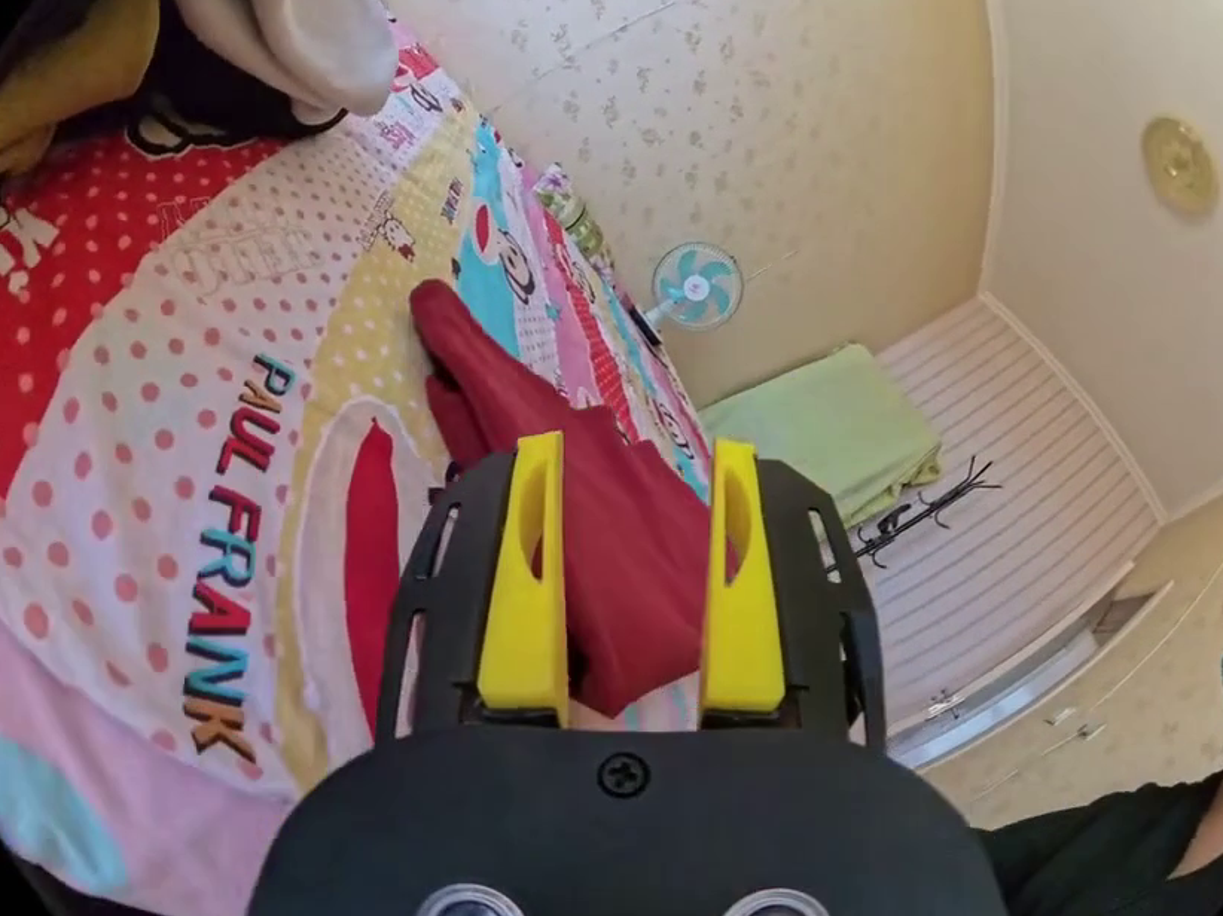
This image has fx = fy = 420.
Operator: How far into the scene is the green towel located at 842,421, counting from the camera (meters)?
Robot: Estimated at 2.710 meters.
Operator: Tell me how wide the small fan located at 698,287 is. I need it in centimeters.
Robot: I'd put it at 42.3 centimeters.
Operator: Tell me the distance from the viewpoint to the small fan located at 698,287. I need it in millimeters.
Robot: Maybe 1867 millimeters.
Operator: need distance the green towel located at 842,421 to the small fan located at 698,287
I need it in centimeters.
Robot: Straight line: 150.4 centimeters.
